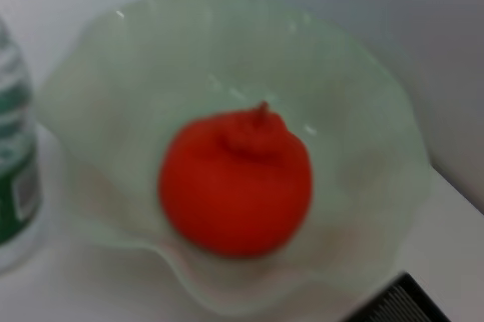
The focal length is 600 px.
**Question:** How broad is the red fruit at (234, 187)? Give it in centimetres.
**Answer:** That'd be about 8.2 centimetres.

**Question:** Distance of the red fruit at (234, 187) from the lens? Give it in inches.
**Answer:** It's about 12.3 inches away.

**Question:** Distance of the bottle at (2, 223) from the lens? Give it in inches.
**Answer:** Close to 10.7 inches.

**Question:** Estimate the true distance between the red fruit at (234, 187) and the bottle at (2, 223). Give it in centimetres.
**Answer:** 10.7 centimetres or so.

